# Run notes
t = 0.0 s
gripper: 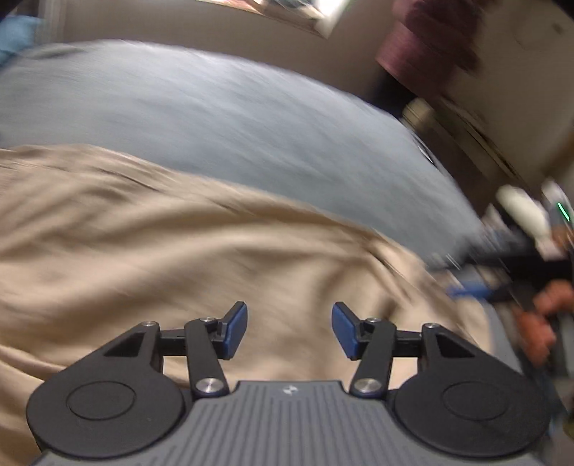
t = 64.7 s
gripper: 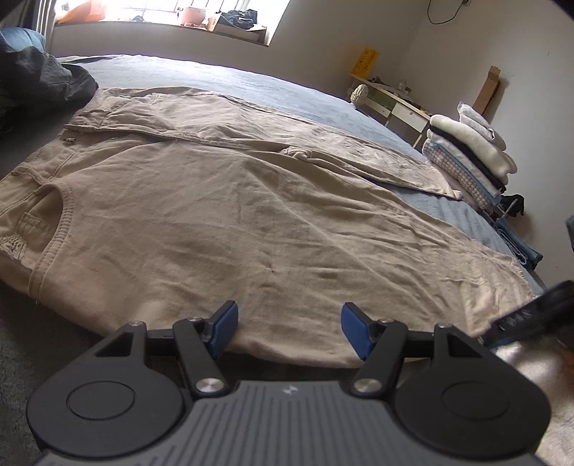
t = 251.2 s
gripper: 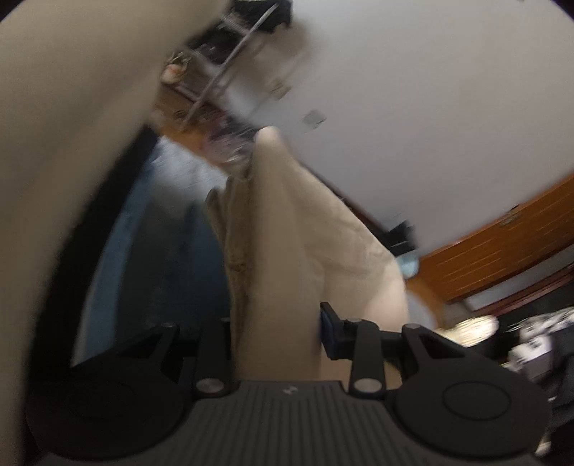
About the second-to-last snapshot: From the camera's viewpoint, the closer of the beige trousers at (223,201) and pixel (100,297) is pixel (100,297).
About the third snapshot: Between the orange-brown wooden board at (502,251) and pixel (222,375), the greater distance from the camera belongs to the orange-brown wooden board at (502,251).
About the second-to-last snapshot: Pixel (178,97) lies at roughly 385 mm from the camera.
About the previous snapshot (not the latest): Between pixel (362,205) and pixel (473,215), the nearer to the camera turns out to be pixel (362,205).
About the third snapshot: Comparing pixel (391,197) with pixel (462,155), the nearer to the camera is pixel (462,155).
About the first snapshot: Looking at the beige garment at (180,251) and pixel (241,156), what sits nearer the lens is the beige garment at (180,251).
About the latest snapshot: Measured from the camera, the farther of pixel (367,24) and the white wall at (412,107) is the white wall at (412,107).
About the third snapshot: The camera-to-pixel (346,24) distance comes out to 971 mm.
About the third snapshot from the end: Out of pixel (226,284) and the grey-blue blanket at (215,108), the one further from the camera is the grey-blue blanket at (215,108).
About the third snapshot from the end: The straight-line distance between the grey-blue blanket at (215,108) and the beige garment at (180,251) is 299 mm.
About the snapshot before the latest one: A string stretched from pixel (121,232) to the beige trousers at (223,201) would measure 94 mm.
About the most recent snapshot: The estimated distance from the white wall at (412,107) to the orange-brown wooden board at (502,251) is 1310 mm.
